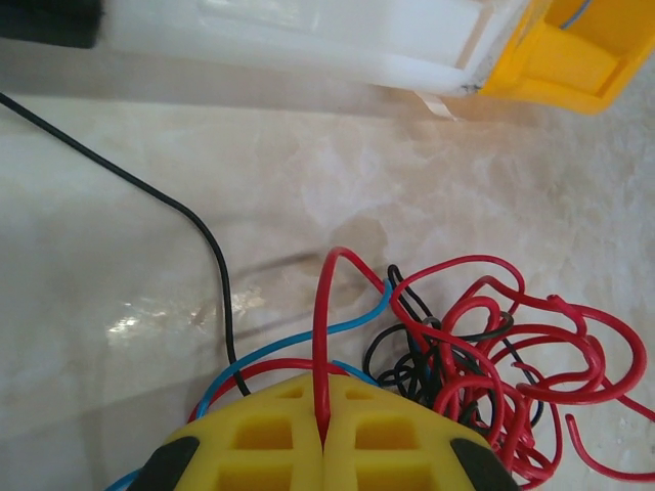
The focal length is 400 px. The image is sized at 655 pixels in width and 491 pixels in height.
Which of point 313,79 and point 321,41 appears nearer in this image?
point 321,41

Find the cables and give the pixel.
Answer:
(481, 353)

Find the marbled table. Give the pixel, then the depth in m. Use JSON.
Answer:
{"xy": [133, 297], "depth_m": 0.096}

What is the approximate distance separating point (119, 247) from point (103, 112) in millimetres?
34

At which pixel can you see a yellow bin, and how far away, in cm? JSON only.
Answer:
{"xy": [563, 77], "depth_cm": 17.1}

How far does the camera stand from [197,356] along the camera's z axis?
0.102 metres

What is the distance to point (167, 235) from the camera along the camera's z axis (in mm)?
103

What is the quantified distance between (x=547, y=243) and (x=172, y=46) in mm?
206

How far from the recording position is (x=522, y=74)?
14.9 centimetres

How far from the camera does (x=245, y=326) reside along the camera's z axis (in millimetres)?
111

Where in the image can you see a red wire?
(320, 338)

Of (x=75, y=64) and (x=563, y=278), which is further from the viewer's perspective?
(x=563, y=278)

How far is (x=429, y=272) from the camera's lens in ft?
0.497

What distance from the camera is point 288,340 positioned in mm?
114

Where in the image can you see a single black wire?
[223, 286]

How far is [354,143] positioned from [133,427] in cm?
11.1

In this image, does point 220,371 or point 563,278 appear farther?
point 563,278

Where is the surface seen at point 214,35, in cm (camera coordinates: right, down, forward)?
(-2.2, -4.5, 8.4)

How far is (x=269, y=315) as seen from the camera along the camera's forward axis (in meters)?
0.115

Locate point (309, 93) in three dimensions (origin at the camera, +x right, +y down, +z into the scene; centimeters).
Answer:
(-0.4, -5.3, 13.8)

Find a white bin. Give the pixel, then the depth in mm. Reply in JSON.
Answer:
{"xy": [338, 56], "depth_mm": 104}

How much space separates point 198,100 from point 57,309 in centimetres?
6.6

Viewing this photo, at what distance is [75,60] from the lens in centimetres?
9.7
